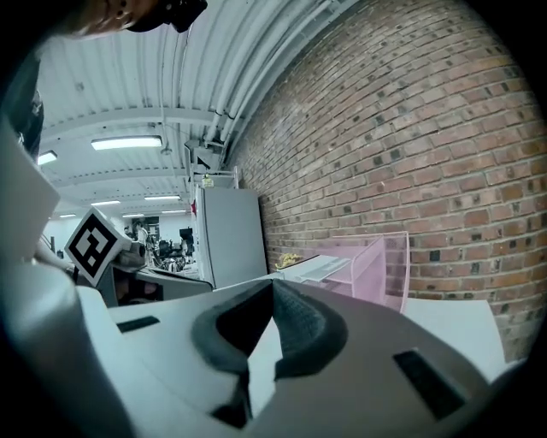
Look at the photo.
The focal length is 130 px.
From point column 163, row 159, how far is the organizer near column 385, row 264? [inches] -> about 147.4 inches
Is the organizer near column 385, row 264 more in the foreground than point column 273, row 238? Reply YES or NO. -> YES
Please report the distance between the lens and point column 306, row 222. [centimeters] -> about 80.7 centimeters
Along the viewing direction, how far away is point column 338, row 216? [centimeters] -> about 61.5 centimeters
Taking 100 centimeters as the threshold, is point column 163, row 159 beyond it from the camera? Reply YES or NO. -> YES
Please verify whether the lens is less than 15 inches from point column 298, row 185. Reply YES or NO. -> NO
